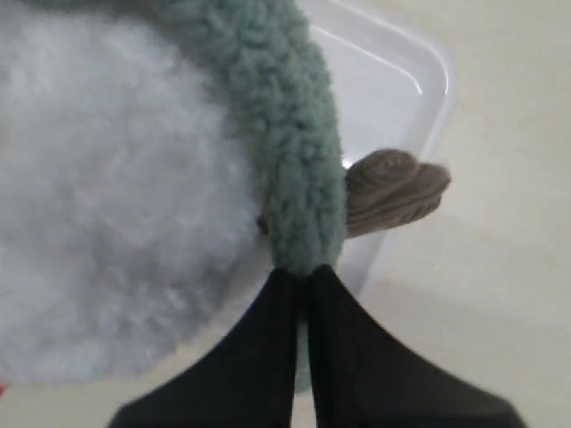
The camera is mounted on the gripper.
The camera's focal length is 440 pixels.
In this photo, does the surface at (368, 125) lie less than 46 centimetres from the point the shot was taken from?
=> yes
